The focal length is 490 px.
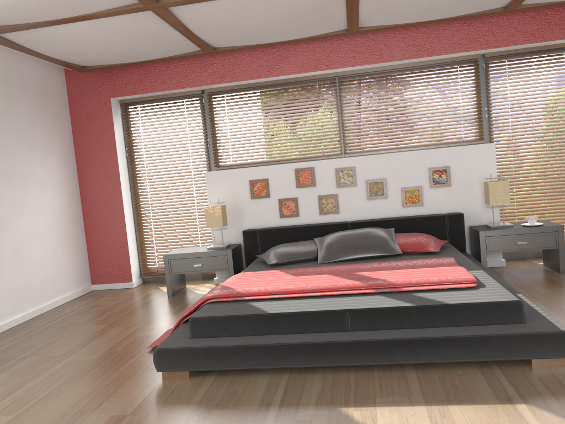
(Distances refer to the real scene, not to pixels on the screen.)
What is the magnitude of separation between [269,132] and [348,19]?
5.08ft

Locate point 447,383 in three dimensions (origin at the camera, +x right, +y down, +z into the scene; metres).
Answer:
(0.80, 0.83, 2.38)

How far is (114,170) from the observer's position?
5395mm

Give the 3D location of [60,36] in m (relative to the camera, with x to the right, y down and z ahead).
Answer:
(-1.77, -1.39, 3.89)

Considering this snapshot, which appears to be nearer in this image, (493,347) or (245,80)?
(493,347)

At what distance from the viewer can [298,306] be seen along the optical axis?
2.88 meters

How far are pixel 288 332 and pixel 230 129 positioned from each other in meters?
3.07

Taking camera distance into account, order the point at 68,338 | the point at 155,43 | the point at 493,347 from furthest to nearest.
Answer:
the point at 155,43 → the point at 68,338 → the point at 493,347

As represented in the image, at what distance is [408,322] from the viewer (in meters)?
2.67

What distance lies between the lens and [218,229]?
16.2 ft

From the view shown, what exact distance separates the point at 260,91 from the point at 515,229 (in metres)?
2.87

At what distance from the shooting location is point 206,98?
5384 mm

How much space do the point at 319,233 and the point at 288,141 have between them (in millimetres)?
1105

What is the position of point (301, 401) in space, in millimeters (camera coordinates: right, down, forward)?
(91, 906, 2339)

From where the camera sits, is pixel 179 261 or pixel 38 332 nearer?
pixel 38 332

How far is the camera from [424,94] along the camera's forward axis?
507cm

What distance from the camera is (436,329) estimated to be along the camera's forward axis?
2.61m

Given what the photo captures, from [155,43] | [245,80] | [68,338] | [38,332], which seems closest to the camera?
[68,338]

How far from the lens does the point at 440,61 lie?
4938 millimetres

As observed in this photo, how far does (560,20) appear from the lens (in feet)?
15.1

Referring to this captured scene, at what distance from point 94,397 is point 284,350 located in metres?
1.05

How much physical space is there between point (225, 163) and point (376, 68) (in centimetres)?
190

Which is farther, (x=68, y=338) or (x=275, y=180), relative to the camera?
(x=275, y=180)
